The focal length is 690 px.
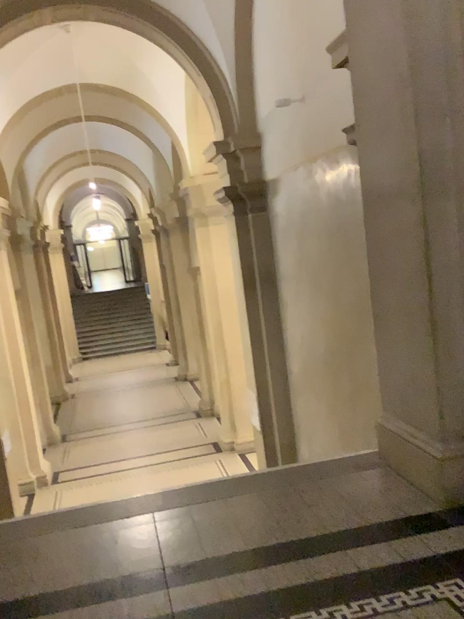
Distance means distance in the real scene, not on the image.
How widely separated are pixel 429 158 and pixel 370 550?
182 centimetres

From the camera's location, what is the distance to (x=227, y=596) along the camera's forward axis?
280 cm

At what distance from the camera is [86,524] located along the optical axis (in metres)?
3.72

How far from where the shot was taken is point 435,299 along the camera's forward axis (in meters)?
3.35

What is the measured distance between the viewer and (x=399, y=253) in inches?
141

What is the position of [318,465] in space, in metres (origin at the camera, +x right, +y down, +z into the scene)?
(0.53, 0.96, 4.25)

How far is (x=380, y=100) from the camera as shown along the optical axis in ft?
11.4

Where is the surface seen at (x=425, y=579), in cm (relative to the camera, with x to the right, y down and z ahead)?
(77, 108, 272)

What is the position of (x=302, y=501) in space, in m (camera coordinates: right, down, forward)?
(0.38, 1.03, 3.68)

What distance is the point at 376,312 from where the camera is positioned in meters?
3.89

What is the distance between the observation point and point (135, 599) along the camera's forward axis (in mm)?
2865

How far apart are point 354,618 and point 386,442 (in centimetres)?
161

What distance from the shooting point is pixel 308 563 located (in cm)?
299

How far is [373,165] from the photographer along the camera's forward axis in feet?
11.8
